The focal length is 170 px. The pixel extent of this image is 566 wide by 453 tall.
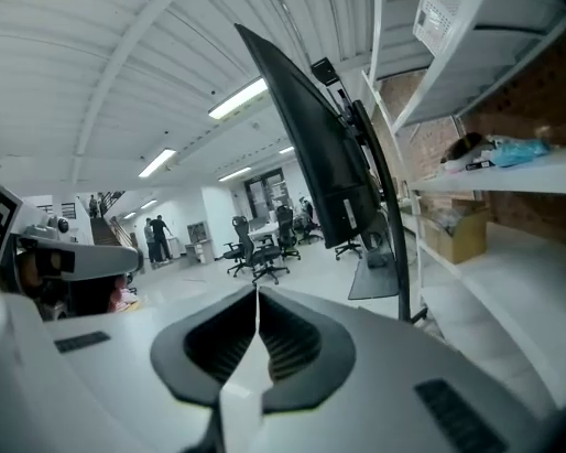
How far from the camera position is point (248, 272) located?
3225mm

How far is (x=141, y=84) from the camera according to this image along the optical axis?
3.327 feet

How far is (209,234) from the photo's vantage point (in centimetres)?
450.6

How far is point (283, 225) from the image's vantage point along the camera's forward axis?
318.7 centimetres

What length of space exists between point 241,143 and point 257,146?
0.485 metres

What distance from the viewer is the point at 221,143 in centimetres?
310.0

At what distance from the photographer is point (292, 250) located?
358.3 cm

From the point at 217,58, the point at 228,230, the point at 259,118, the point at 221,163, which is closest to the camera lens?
the point at 217,58

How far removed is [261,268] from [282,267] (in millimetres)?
400

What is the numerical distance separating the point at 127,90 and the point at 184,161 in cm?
210.3

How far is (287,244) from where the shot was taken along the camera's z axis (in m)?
3.236

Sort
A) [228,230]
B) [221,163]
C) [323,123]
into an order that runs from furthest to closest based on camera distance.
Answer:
[228,230] > [221,163] > [323,123]

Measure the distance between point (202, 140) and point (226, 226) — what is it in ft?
9.030

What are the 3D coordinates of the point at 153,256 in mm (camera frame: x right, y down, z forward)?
(-3991, 1032, 4288)

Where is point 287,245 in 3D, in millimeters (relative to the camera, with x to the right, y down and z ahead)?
(97, 365, 3240)

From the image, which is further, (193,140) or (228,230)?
(228,230)

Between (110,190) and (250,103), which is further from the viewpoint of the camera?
(110,190)

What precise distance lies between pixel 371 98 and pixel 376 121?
21.40 inches

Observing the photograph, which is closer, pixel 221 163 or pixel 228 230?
pixel 221 163

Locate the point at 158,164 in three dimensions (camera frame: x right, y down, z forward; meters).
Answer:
(-2.198, -1.063, 2.318)

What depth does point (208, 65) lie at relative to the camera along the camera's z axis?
1203mm

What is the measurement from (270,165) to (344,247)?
9.624 ft

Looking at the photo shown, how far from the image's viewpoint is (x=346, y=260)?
2662mm
